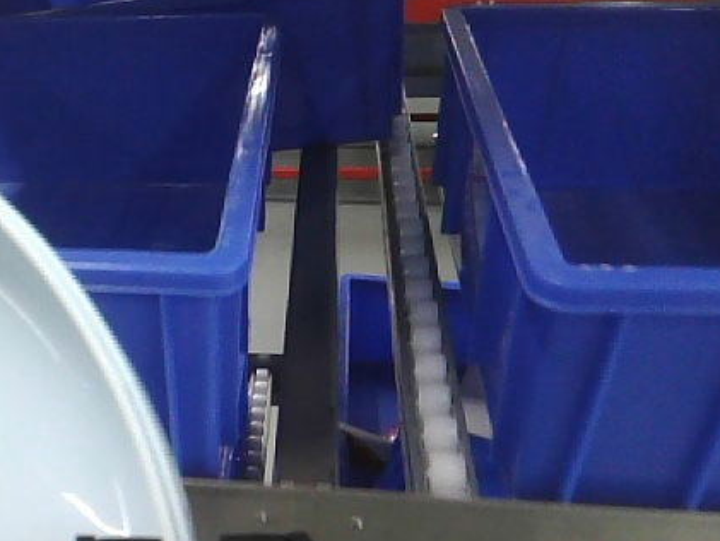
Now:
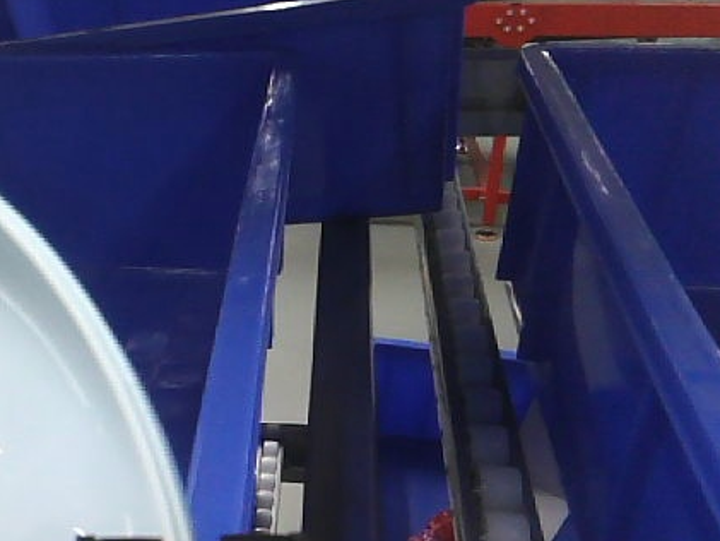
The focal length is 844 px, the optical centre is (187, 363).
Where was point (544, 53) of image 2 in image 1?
[459, 12]
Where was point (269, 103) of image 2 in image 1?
[260, 46]
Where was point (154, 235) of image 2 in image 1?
[173, 156]
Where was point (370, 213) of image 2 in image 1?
[337, 141]
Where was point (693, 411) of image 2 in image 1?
[499, 189]
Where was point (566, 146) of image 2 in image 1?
[459, 66]
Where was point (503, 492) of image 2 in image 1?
[424, 313]
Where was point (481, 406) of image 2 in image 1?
[414, 267]
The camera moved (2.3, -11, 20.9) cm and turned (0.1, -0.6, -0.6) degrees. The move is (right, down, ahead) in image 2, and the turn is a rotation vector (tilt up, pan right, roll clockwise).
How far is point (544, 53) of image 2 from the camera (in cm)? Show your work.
Match in image 1: (459, 12)
Lens distortion: small
Without the rotation = (459, 12) rotated by (-0.1, 0.6, 0.6) degrees = (472, 15)
Shift in x = 472 - 544 = -72 px
Pixels from centre = 472 - 187 = 285 px
Depth = (focal length × move right - pixels from centre × move ahead) / shift = (844 × 2.3 - 285 × 20.9) / (-72) = (1941.2 - 5956.5) / (-72) = -4015.3 / (-72) = 55.8 cm
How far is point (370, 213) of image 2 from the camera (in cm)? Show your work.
Match in image 1: (337, 141)
Lens distortion: small
Without the rotation = (337, 141) rotated by (-0.1, 0.6, 0.6) degrees = (348, 144)
Shift in y = 144 - 213 = -69 px
Pixels from centre = 144 - 363 = -219 px
Depth = (focal length × move down - pixels from centre × move ahead) / shift = (844 × (-11) - (-219) × 20.9) / (-69) = (-9284 - (-4577.1)) / (-69) = -4706.9 / (-69) = 68.2 cm
